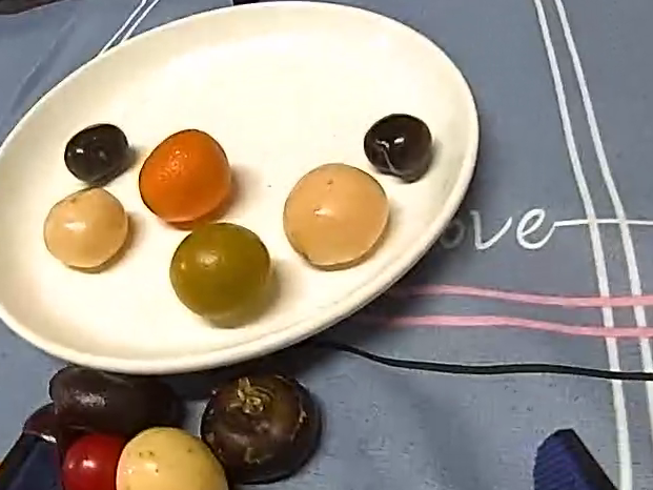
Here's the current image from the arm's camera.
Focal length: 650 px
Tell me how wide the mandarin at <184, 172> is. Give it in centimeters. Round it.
4 cm
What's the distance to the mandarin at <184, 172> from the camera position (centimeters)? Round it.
29 cm
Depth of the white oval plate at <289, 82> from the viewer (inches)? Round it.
14 in
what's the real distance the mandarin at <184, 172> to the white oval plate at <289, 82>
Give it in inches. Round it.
4 in
